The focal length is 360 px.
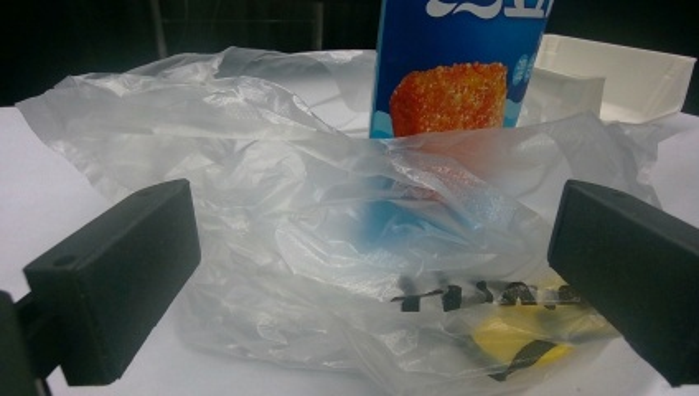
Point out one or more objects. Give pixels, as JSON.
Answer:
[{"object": "bag", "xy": [330, 248]}]

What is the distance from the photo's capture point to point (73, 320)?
0.047 metres

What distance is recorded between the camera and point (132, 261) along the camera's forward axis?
0.055 metres

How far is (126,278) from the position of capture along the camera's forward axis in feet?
0.176
